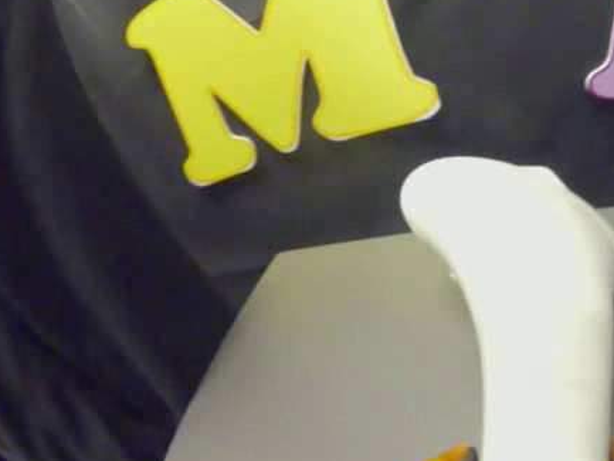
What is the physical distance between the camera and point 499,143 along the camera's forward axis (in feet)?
1.746

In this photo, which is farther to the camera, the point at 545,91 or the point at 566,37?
the point at 545,91

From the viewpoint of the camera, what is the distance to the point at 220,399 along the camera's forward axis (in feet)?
0.847

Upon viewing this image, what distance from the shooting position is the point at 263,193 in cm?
63.3

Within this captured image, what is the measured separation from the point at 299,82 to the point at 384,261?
305 mm

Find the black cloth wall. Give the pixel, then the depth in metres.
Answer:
(501, 39), 0.456 metres

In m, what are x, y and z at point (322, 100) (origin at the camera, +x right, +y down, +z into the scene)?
(0.006, -0.171, 0.532)

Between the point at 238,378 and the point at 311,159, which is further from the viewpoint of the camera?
the point at 311,159

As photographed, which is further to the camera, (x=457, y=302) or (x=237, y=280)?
(x=237, y=280)

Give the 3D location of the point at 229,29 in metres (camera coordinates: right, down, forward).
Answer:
(-0.122, -0.262, 0.502)

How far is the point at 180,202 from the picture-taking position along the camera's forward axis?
67.5 centimetres

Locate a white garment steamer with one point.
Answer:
[529,351]

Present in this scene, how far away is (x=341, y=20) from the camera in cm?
47.2

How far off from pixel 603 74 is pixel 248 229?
1.709 feet

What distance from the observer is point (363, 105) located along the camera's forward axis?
526mm

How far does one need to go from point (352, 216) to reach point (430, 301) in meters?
0.376

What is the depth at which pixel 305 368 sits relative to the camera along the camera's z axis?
0.251m

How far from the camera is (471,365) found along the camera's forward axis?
0.200 metres

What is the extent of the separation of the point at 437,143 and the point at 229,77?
10.94 inches
